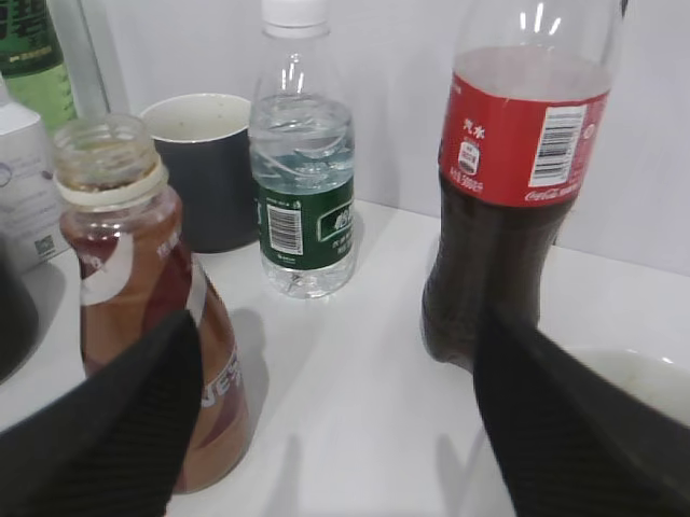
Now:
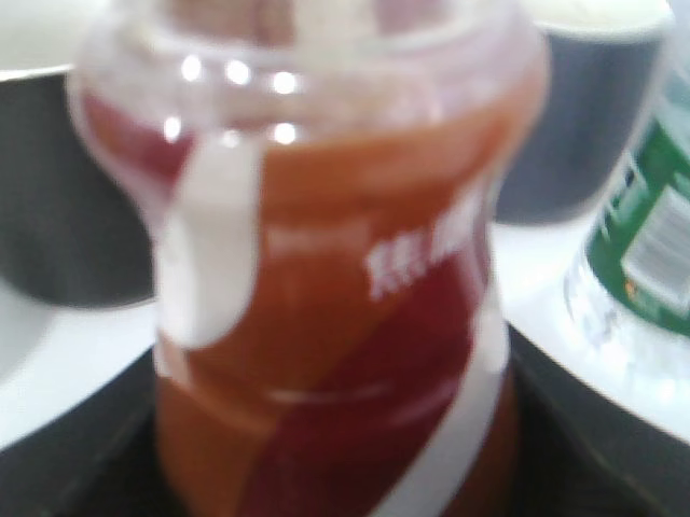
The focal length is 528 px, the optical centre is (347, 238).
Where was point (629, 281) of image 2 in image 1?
[274, 252]
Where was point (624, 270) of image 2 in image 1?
[273, 248]
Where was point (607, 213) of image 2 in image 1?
[258, 225]
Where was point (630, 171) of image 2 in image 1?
[253, 200]
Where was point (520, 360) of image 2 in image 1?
on the gripper
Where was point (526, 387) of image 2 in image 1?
on the gripper
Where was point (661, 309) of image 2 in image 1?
[293, 261]
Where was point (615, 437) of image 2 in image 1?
on the gripper
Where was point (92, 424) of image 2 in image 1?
on the gripper
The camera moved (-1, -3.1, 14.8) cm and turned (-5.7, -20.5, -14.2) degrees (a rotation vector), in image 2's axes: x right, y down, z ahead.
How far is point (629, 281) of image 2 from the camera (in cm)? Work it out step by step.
Same point in image 1: (274, 252)
Lens distortion: small
With the camera's turn undone = (274, 252) rotated by (5.7, 20.5, 14.2) degrees = (469, 204)
Disparity in x = 469 - 629 = -160 px
Pixels from centre = 469 - 347 = 122 px
Depth = (focal length * move right - pixels from centre * move ahead) / disparity = (528 * (-1) - 122 * 14.8) / (-160) = (-528 - 1805.6) / (-160) = -2333.6 / (-160) = 14.6 cm
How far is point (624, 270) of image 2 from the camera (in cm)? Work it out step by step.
Same point in image 1: (273, 248)
Lens distortion: small
With the camera's turn undone = (273, 248) rotated by (5.7, 20.5, 14.2) degrees = (469, 200)
Disparity in x = 469 - 624 = -155 px
Pixels from centre = 469 - 347 = 122 px
Depth = (focal length * move right - pixels from centre * move ahead) / disparity = (528 * (-1) - 122 * 14.8) / (-155) = (-528 - 1805.6) / (-155) = -2333.6 / (-155) = 15.1 cm
